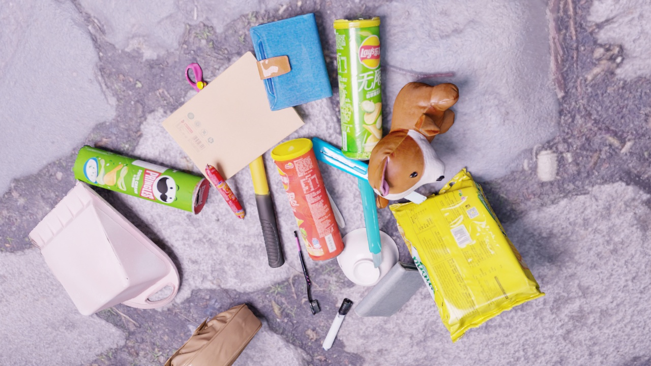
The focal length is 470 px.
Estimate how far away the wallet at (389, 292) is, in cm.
86.3
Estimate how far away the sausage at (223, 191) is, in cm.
83.7
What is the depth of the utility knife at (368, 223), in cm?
82.2
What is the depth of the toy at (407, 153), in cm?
71.9
